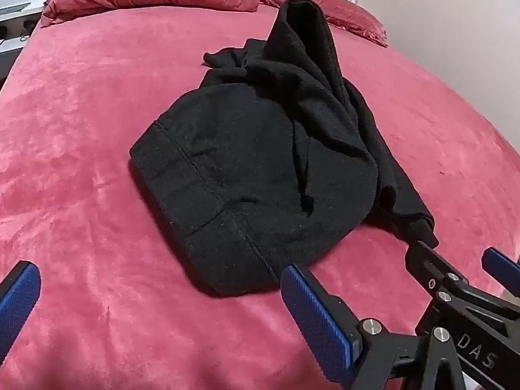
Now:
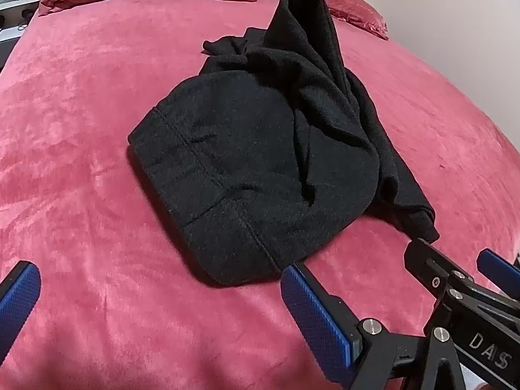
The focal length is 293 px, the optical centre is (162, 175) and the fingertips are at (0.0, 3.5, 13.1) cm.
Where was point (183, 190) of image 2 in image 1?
[183, 202]
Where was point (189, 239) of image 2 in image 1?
[189, 250]
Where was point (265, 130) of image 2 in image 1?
[264, 142]
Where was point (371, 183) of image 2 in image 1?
[370, 193]
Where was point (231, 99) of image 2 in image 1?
[231, 112]
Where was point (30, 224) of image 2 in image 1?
[34, 236]
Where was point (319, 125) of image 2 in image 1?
[318, 136]
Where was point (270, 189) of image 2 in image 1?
[268, 201]
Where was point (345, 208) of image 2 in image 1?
[343, 218]
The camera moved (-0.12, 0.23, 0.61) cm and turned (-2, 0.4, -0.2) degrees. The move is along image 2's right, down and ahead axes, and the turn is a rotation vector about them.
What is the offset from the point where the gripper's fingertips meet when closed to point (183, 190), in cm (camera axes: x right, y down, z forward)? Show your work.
Match in image 1: (183, 202)
Lens distortion: small
Corrected for the turn = (183, 202) rotated by (2, -0.4, 0.2) degrees = (181, 192)
Shift in x = 181 - 183 = -2 px, too small to triangulate
Estimated depth ~ 25.9 cm
Right of the camera = (x - centre x) * depth / focal length = (183 - 162) * 25.9 / 293 = 1.9 cm
Down from the camera = (y - centre y) * depth / focal length = (190 - 175) * 25.9 / 293 = 1.3 cm
Offset = (right, down, depth) - fingertips = (1.9, 1.3, 25.9) - (0.0, 3.5, 13.1) = (1.9, -2.2, 12.8) cm
Is that point where the fingertips would close? no
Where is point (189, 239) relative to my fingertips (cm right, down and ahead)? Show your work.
Match in image 1: (189, 250)
Lens distortion: small
Corrected for the turn = (189, 250) rotated by (2, -0.4, 0.2) degrees = (186, 239)
Shift in x = 186 - 189 = -3 px, too small to triangulate
Estimated depth ~ 24.3 cm
Right of the camera = (x - centre x) * depth / focal length = (189 - 162) * 24.3 / 293 = 2.2 cm
Down from the camera = (y - centre y) * depth / focal length = (239 - 175) * 24.3 / 293 = 5.3 cm
Offset = (right, down, depth) - fingertips = (2.2, 5.3, 24.3) - (0.0, 3.5, 13.1) = (2.2, 1.8, 11.2) cm
Is that point where the fingertips would close? no
